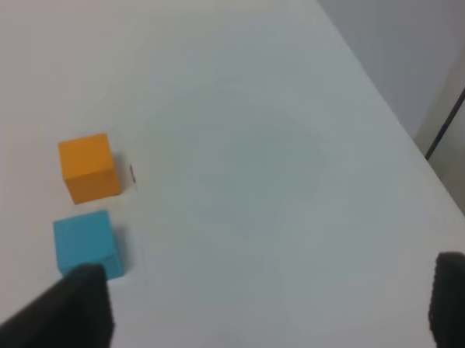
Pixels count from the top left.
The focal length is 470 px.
1. Relative to the sky-blue cube at (85, 241), does the gripper go away from or toward it when sliding slightly left in the camera's view?
1. away from
2. toward
2.
2. If you push the orange cube at (87, 161) sideways from its left side, as seen from the camera, does it move toward the gripper or away from the gripper?
1. toward the gripper
2. away from the gripper
1.
3. If you slide a card upward over the picture from the bottom, which of the orange cube at (87, 161) or the sky-blue cube at (85, 241) disappears later?
1. the sky-blue cube
2. the orange cube
2.
4. To find the orange cube at (87, 161) in a copy of this photo rotated 180 degrees, should you look on the left or right?
1. right
2. left
1.
